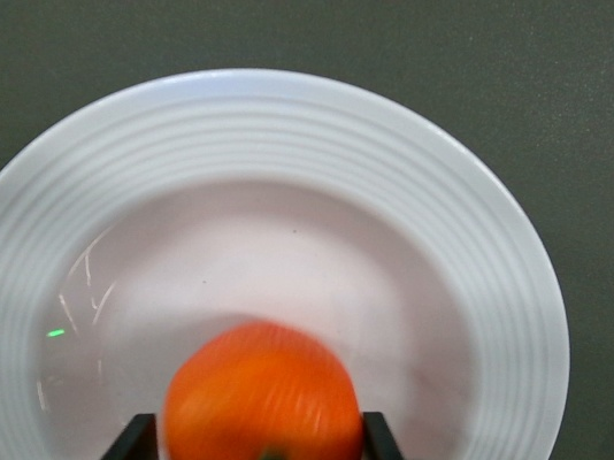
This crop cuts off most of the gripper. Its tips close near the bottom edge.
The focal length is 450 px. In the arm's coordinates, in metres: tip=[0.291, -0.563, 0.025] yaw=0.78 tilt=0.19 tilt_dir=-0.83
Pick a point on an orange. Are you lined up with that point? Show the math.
Orange: pixel (260, 428)
Going straight down, the gripper lands at: (260, 449)
Gap right in the image ≈ 0.003 m
Gap up in the image ≈ 0.029 m
Image right, in the arm's axes = (cos(yaw), sin(yaw)) = (cos(0.78), sin(0.78)) = (0.711, 0.703)
Image up, in the arm's axes = (-sin(yaw), cos(yaw)) = (-0.703, 0.711)
Move = gap right · image right + gap up · image up = 0.003 · (0.711, 0.703) + 0.029 · (-0.703, 0.711) = (-0.018, 0.023) m
New position = tip + move = (0.291, -0.563) + (-0.018, 0.023) = (0.273, -0.540) m
Distance to move = √((-0.018)² + 0.023²) = 0.029 m
Lined up (within 0.02 m)? 0.029 ≥ 0.02, so no
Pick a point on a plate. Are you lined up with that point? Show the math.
Plate: pixel (197, 204)
Going straight down, the gripper lands at: (260, 449)
Gap right in the image ≈ -0.019 m
Gap up in the image ≈ 0.089 m
Image right, in the arm's axes = (cos(yaw), sin(yaw)) = (cos(0.78), sin(0.78)) = (0.711, 0.703)
Image up, in the arm's axes = (-sin(yaw), cos(yaw)) = (-0.703, 0.711)
Move = gap right · image right + gap up · image up = -0.019 · (0.711, 0.703) + 0.089 · (-0.703, 0.711) = (-0.076, 0.050) m
New position = tip + move = (0.291, -0.563) + (-0.076, 0.050) = (0.215, -0.513) m
Distance to move = √((-0.076)² + 0.050²) = 0.091 m
Lined up (within 0.02 m)? 0.091 ≥ 0.02, so no
